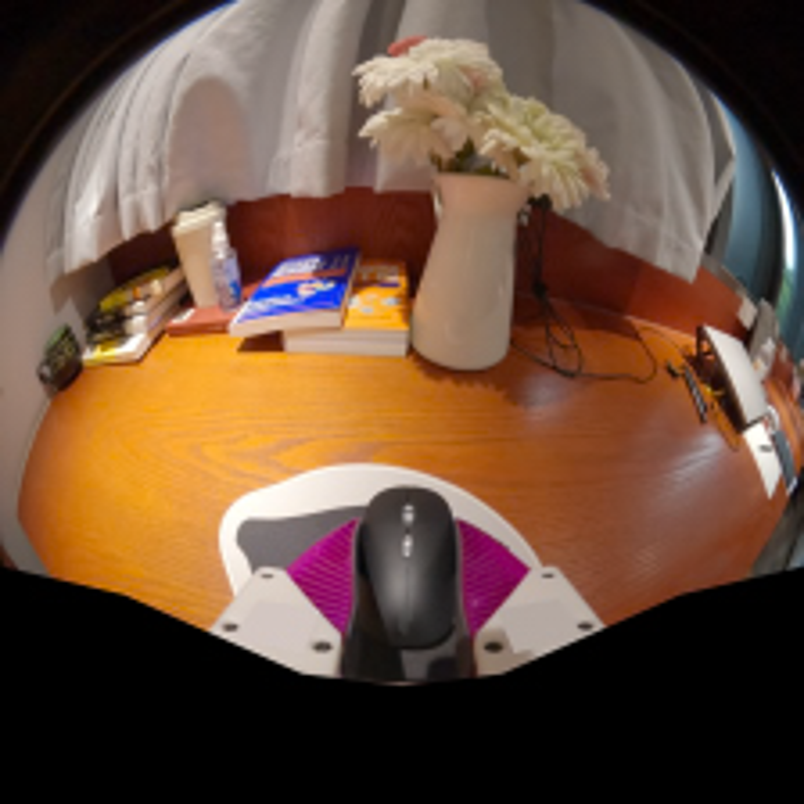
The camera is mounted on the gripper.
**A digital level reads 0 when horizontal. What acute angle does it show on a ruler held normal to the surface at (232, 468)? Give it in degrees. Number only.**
90

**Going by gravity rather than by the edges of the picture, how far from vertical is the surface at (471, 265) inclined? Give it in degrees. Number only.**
8

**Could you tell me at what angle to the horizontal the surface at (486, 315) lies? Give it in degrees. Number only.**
78

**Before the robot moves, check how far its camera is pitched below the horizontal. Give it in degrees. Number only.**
46

